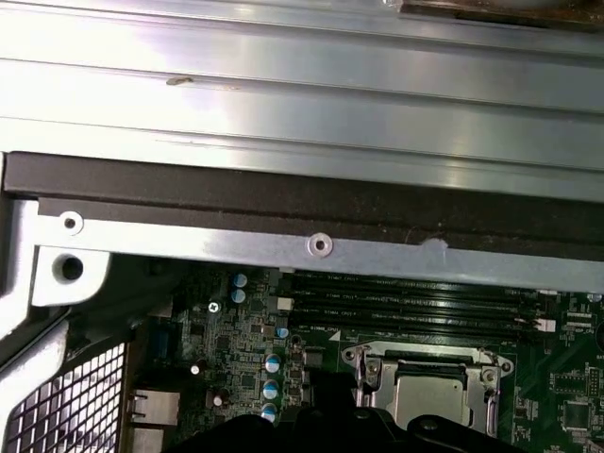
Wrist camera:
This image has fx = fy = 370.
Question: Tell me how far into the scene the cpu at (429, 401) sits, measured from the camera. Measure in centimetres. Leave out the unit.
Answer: 21.1

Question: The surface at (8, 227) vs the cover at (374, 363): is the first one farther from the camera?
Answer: no

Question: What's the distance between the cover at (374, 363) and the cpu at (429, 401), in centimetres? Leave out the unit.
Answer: 3.8

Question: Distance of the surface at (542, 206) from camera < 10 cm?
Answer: yes

